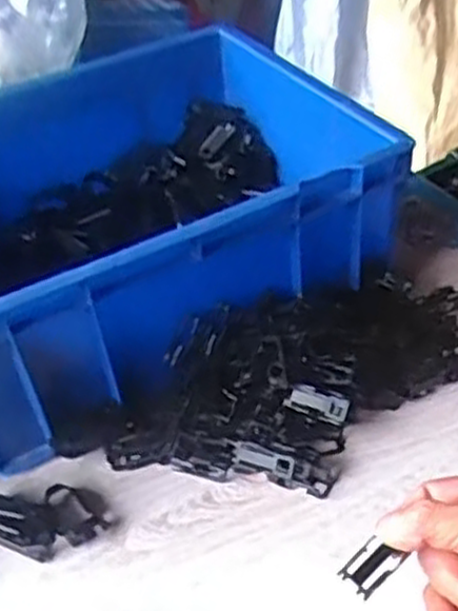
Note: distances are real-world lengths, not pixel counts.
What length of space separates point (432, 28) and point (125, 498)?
155.3 cm

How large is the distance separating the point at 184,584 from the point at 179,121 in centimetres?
43.2

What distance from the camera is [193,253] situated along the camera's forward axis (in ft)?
1.711

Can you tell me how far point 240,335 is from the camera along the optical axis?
0.556 m

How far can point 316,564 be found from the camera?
1.500ft

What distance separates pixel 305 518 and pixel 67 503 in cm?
14.8

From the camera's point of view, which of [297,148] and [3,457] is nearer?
[3,457]

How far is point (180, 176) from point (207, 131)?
6.3 cm

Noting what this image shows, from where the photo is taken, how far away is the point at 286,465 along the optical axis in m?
0.498

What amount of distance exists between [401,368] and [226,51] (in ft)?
1.113

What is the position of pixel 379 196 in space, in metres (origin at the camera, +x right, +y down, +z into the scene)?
(0.103, -0.072, 0.576)

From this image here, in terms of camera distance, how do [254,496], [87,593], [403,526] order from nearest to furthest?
[403,526], [87,593], [254,496]

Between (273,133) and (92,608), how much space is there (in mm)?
429

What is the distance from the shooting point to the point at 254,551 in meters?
0.471

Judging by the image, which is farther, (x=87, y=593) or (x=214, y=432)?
(x=214, y=432)

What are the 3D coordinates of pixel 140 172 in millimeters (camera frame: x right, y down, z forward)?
(-73, -109, 749)

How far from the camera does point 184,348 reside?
1.837 ft

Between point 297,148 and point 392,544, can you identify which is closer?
point 392,544

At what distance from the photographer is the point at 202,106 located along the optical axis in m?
0.761

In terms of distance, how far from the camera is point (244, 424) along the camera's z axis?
20.67 inches

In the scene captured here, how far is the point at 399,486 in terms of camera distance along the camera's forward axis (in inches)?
19.65

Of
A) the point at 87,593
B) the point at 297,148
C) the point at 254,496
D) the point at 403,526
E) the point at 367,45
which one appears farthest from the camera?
the point at 367,45

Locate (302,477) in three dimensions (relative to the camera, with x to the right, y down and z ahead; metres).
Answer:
(0.045, 0.106, 0.498)
